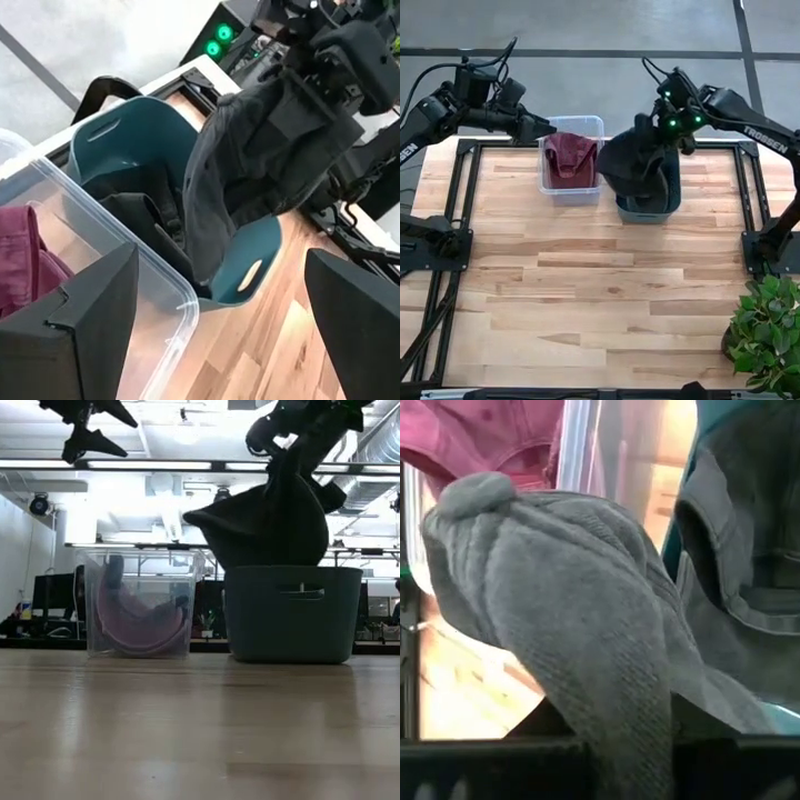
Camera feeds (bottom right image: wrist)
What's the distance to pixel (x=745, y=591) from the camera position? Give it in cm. Close to 27.7 cm.
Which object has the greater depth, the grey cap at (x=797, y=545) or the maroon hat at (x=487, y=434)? Looks like the maroon hat.
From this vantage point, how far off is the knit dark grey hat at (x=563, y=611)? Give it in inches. 2.5 in or so.
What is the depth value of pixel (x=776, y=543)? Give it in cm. It's about 27.2 cm away.
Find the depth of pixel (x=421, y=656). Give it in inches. Approximately 25.6 in.
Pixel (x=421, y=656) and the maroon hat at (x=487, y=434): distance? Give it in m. I'd say 0.485 m.
